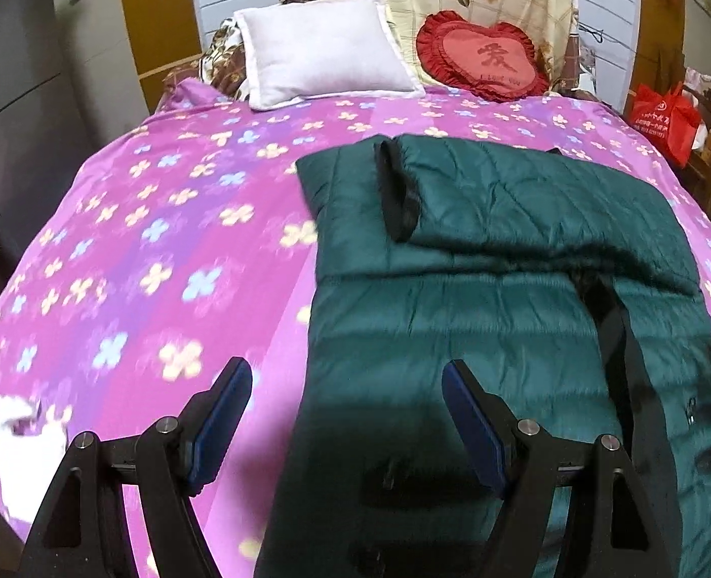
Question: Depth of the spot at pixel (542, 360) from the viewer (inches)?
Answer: 6.8 inches

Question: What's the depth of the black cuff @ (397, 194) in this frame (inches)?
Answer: 9.3 inches

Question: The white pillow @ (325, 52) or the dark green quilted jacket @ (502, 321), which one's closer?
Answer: The dark green quilted jacket

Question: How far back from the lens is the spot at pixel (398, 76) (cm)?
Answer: 64.3 centimetres

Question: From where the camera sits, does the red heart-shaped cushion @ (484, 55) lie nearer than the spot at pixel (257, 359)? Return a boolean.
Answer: False

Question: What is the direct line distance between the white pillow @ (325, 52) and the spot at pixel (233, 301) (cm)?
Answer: 65.9 centimetres

